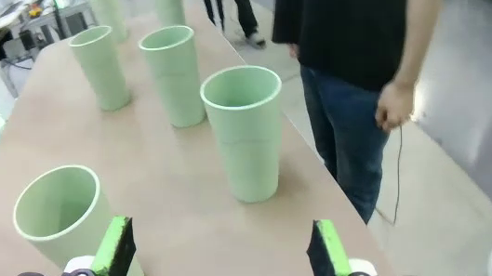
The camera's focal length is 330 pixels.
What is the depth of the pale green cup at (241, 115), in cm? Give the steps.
Real span ≈ 17.5 cm
Endpoints: (241, 66), (241, 200)
Span in pixels = 200 - 66 = 134 px
Depth = focal length × real span / span in pixels = 330 × 17.5 / 134 = 43.1 cm
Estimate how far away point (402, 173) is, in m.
1.51
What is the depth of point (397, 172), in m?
1.52
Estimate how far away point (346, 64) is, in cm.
66.5
